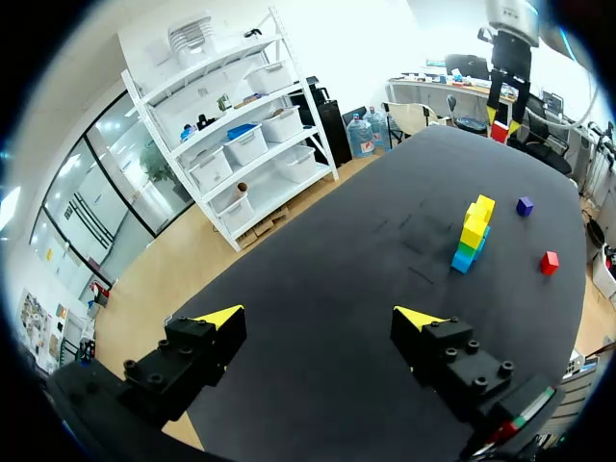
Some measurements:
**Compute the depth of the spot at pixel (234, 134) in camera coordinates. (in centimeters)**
I'd say 131.0 centimeters.

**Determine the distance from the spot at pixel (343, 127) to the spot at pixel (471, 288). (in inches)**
roughly 78.7 inches

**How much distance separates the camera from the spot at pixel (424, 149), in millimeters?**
Looks like 546 millimeters.

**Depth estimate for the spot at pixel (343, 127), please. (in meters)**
Depth: 1.856 meters.

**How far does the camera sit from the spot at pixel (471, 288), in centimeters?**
It's 24.5 centimeters away.

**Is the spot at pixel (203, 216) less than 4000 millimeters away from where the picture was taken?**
yep

